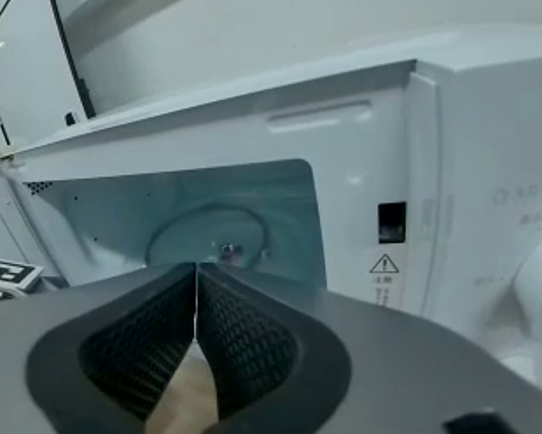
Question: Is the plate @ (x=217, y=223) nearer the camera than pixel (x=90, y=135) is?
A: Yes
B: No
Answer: B: No

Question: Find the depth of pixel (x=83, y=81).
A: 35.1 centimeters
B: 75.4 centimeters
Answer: B: 75.4 centimeters

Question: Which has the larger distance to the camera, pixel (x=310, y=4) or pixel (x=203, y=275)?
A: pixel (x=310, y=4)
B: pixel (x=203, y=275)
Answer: A: pixel (x=310, y=4)

